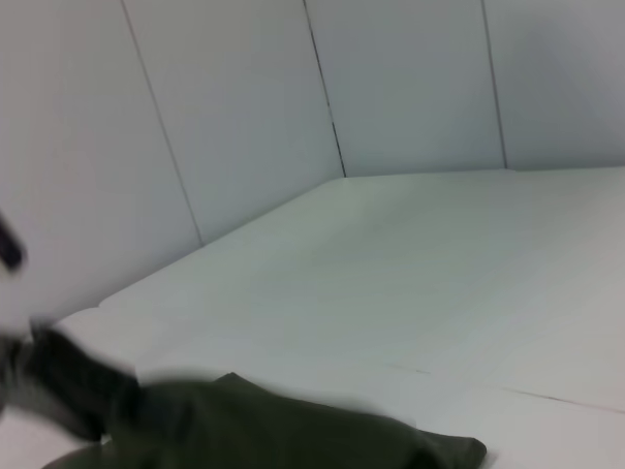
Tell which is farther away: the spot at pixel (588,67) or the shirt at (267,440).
spot at pixel (588,67)
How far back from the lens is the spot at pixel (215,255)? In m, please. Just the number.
1.021
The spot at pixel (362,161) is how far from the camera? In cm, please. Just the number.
128.2
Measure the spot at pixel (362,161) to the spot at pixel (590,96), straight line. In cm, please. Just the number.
47.9
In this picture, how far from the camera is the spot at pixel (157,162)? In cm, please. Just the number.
103.5
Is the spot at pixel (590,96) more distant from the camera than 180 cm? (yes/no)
no
